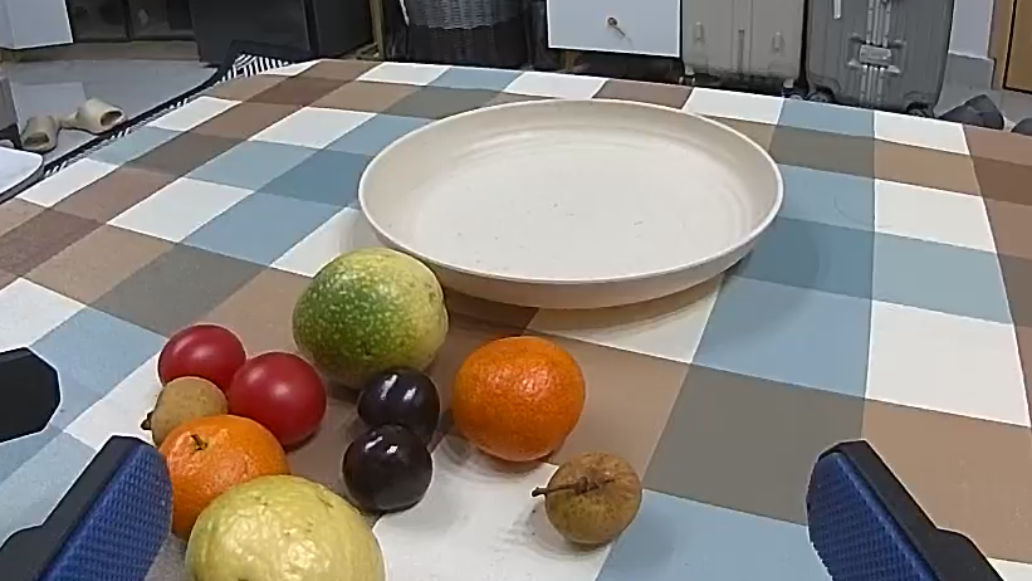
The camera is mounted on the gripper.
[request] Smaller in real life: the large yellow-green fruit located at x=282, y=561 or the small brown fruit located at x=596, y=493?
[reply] the small brown fruit
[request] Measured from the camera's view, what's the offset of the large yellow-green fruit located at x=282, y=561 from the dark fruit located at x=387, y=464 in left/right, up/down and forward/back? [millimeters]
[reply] left 16 mm, then down 6 mm, then back 58 mm
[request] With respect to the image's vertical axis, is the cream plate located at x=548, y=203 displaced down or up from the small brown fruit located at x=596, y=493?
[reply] up
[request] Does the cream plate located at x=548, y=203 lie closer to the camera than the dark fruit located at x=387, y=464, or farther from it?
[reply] farther
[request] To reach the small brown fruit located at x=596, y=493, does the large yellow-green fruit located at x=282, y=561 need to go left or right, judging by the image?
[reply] right
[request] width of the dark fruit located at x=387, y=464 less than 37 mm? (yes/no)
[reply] yes
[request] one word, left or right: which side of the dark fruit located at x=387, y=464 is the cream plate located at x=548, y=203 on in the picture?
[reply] right
